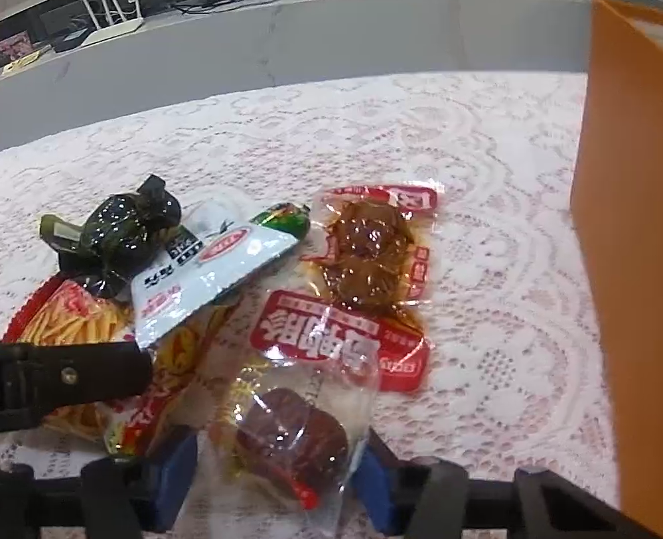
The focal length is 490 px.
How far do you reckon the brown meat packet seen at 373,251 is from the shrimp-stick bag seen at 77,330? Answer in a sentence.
The 3D distance between the brown meat packet seen at 373,251 and the shrimp-stick bag seen at 77,330 comes to 12.8 centimeters.
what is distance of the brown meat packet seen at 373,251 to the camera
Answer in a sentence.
The camera is separated from the brown meat packet seen at 373,251 by 22.2 centimeters.
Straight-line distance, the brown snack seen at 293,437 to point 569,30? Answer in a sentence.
distance from the brown snack seen at 293,437 to point 569,30 is roughly 147.1 centimeters
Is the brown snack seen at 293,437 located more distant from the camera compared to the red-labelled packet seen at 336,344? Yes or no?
no
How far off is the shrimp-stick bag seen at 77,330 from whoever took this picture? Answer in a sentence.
The shrimp-stick bag seen at 77,330 is at a depth of 16.1 centimeters.
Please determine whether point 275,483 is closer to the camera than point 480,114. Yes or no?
yes
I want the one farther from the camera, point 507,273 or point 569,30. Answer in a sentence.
Seen from the camera, of point 507,273 and point 569,30 the further one is point 569,30.
